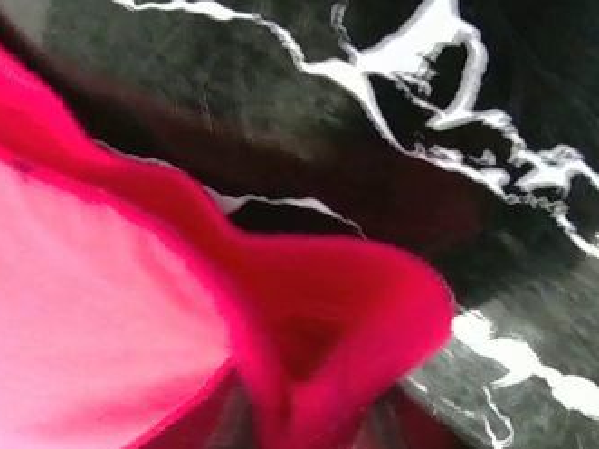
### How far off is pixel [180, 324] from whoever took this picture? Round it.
Approximately 15 centimetres

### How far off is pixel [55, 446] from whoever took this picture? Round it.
Approximately 19 centimetres

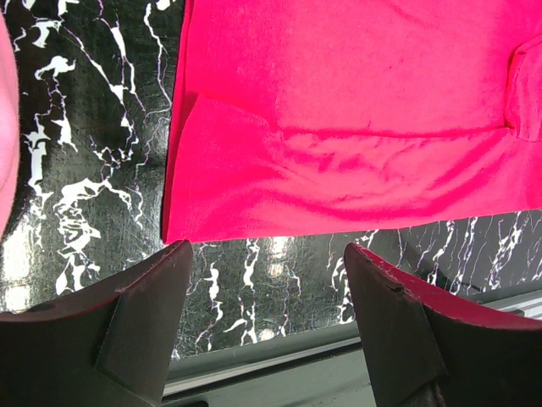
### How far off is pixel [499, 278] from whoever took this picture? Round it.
Approximately 55 centimetres

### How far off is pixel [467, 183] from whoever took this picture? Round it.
Approximately 42 centimetres

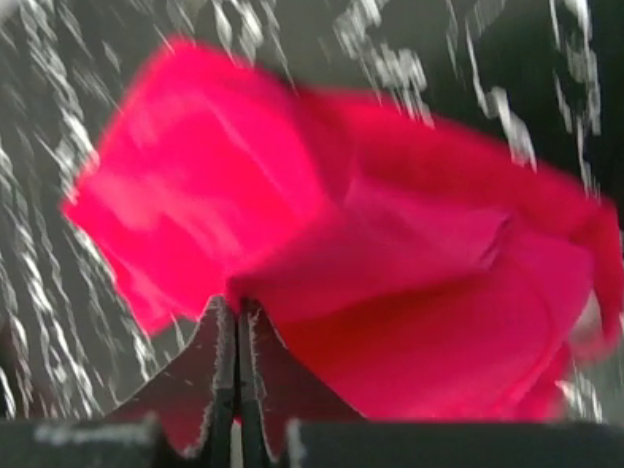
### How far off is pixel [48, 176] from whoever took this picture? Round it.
Approximately 61 centimetres

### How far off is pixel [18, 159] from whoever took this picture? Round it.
Approximately 64 centimetres

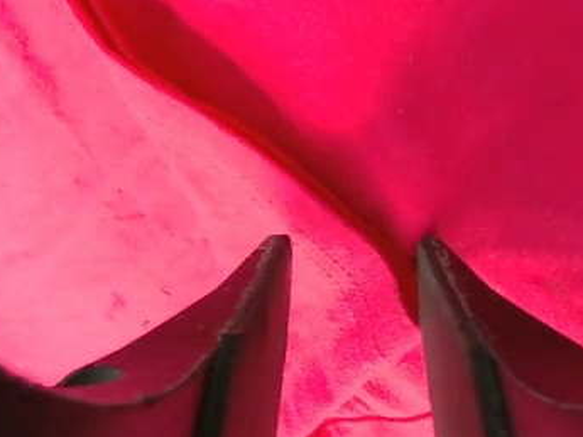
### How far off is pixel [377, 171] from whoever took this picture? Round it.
Approximately 14 centimetres

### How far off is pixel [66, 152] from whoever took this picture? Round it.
Approximately 22 centimetres

